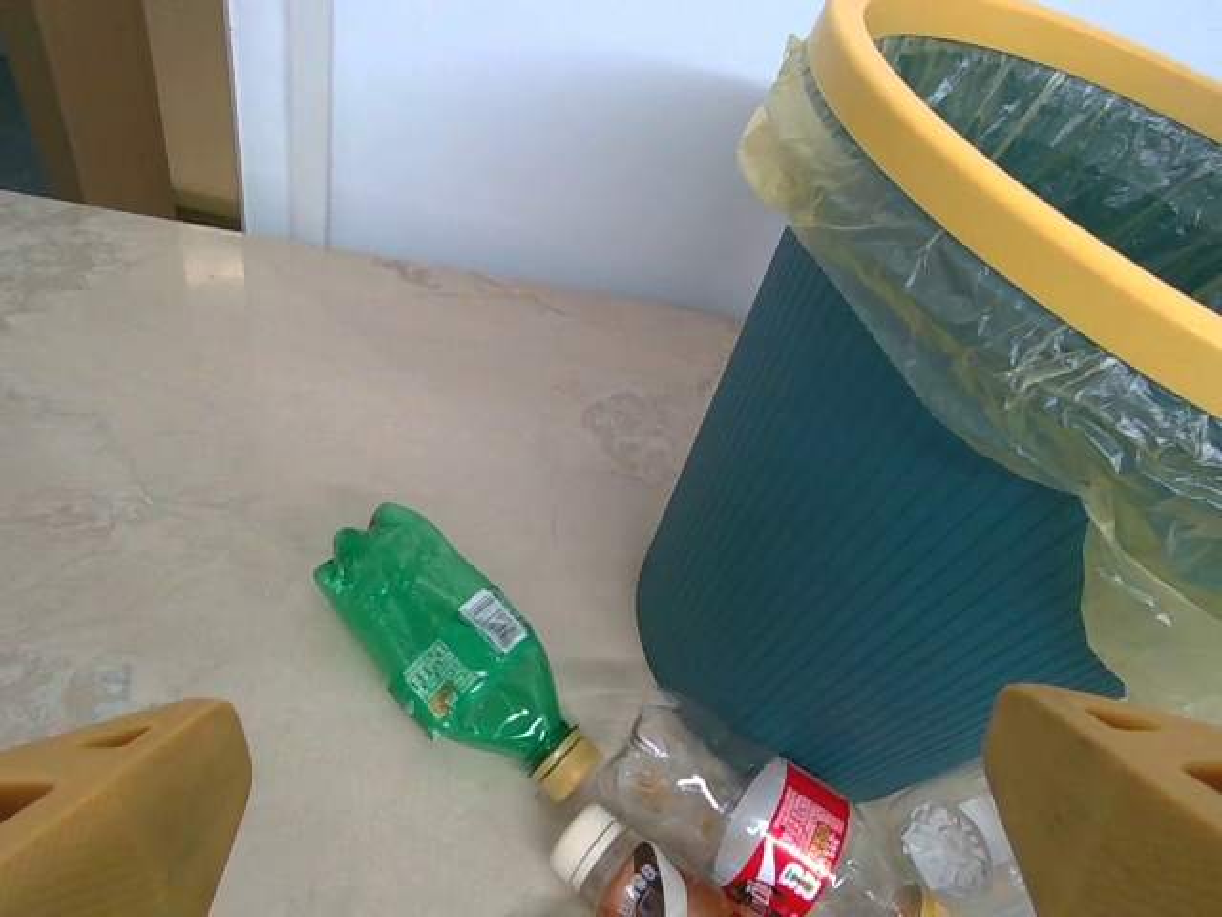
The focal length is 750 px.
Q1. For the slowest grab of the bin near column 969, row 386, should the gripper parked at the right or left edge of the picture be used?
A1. left

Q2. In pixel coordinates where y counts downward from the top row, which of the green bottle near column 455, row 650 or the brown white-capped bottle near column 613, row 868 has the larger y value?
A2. the brown white-capped bottle

